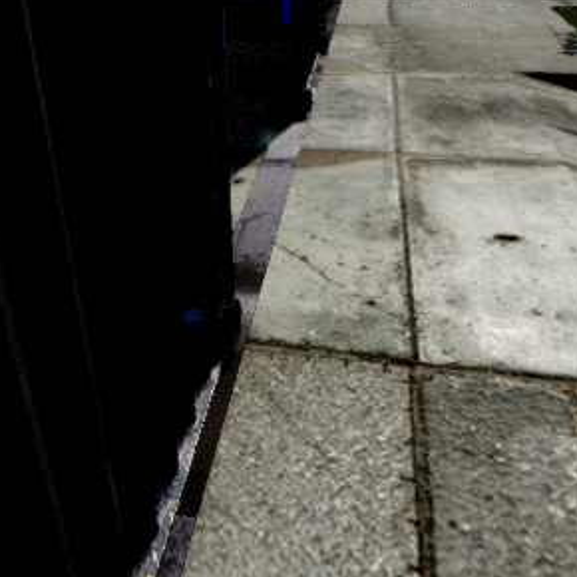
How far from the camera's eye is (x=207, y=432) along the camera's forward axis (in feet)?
16.1

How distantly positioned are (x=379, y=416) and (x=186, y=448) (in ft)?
4.97

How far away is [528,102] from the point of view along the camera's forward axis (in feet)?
36.9

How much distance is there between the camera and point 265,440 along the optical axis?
194 inches

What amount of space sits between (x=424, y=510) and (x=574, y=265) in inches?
144

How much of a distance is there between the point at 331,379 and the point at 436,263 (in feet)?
7.12

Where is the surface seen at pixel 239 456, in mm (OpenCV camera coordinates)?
(-371, 1201, 4811)

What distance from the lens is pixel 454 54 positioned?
1391 cm

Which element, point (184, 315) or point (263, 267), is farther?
point (263, 267)

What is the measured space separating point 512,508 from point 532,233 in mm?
3846

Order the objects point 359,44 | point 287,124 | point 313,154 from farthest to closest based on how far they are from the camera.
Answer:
point 359,44, point 287,124, point 313,154

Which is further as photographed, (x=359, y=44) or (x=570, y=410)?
(x=359, y=44)

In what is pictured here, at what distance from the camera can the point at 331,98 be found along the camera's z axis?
37.6ft

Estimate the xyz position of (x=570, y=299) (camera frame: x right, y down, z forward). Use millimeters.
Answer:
(2710, 66, 6469)

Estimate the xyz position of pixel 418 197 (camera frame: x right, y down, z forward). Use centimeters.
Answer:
(165, -119, 821)

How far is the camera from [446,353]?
5.79 m

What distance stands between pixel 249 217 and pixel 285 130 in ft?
9.66

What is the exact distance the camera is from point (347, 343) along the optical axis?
5.87 m

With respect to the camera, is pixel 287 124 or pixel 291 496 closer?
pixel 291 496

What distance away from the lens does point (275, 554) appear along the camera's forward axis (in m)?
4.21

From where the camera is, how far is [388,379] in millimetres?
5508

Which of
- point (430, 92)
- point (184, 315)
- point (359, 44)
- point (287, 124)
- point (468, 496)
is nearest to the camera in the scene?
point (184, 315)

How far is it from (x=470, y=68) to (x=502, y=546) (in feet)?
35.8
